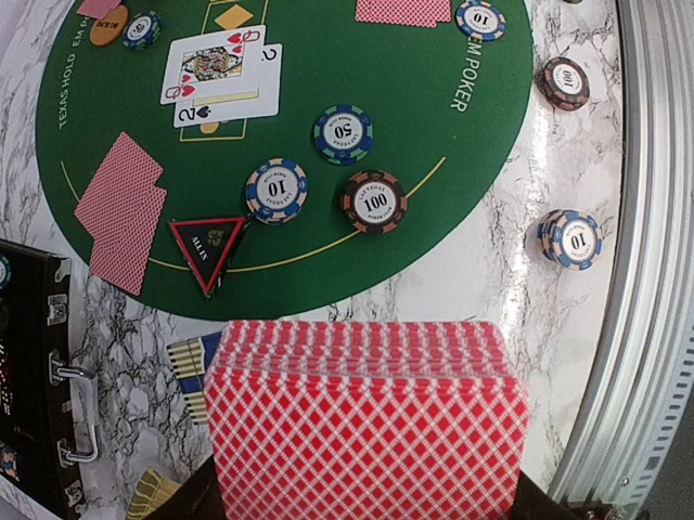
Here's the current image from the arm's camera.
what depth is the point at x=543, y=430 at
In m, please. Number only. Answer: 0.244
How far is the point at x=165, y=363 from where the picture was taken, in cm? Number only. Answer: 26.2
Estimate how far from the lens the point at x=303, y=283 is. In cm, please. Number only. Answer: 25.0
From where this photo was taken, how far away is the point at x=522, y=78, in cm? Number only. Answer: 23.1
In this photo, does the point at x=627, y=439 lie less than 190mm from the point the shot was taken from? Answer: No.
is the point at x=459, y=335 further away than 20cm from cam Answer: No.
